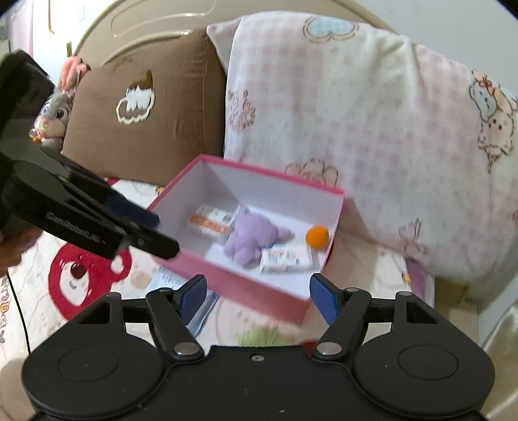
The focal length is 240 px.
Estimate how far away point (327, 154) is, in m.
0.37
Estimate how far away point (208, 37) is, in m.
0.35
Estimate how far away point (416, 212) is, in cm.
33.8
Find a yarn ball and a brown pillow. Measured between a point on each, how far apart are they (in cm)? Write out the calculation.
Yarn ball: pixel (317, 237), depth ≈ 40.3 cm
Brown pillow: pixel (150, 110), depth ≈ 43.5 cm
Difference in the image plane ≈ 42.4 cm
Depth difference = 43.5 - 40.3 = 3.2 cm
Straight-line distance = √(difference in the image plane² + depth difference²) = √(42.4² + 3.2²) = 42.5 cm
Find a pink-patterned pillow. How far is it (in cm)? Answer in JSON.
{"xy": [358, 108], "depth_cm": 30.2}
